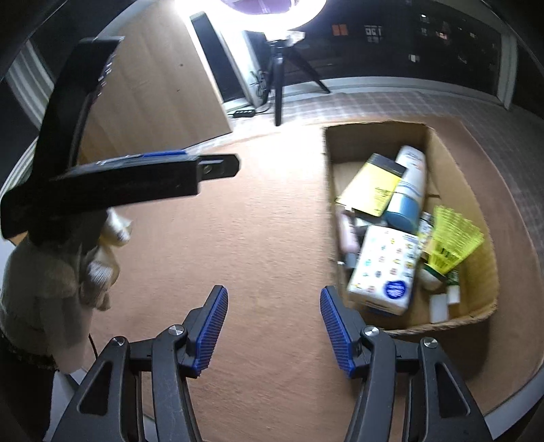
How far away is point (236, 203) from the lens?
322mm

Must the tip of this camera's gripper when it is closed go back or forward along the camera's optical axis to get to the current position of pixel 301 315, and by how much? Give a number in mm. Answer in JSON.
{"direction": "forward", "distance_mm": 84}

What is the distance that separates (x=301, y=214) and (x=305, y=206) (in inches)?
0.53

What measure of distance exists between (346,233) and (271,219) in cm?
10.8

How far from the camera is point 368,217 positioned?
212 millimetres

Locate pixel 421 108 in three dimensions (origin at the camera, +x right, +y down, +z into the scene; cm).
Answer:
(34.5, -29.5, 32.7)

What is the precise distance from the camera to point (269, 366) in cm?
19.4

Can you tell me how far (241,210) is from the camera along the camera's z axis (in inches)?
12.24

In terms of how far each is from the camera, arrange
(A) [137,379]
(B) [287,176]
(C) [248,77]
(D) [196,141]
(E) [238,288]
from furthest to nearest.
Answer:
(D) [196,141] > (C) [248,77] > (B) [287,176] > (E) [238,288] > (A) [137,379]

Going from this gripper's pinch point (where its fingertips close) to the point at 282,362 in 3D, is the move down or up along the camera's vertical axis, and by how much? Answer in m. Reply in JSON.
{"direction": "down", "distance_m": 0.097}

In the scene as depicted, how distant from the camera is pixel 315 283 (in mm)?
226

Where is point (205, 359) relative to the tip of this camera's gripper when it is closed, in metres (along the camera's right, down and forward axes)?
(-0.028, 0.013, -0.059)

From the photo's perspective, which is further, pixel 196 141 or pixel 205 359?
pixel 196 141

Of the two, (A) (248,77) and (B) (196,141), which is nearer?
(A) (248,77)

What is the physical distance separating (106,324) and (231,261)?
11.99 inches

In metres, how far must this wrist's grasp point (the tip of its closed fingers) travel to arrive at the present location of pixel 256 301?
0.12

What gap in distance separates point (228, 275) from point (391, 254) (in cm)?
19.3

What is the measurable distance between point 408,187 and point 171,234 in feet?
1.20

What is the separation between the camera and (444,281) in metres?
0.15

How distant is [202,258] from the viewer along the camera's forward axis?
11.39 inches

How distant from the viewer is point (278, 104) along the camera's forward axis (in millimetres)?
381

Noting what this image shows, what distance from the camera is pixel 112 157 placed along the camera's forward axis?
498 mm

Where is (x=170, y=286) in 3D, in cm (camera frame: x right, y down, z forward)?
(-15.5, 7.6, 28.3)

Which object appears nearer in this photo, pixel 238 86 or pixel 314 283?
pixel 314 283

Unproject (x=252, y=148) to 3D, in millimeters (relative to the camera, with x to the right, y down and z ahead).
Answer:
(-40, -173, 387)

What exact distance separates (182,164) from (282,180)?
0.789 ft

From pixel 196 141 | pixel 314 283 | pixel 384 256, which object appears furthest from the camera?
pixel 196 141
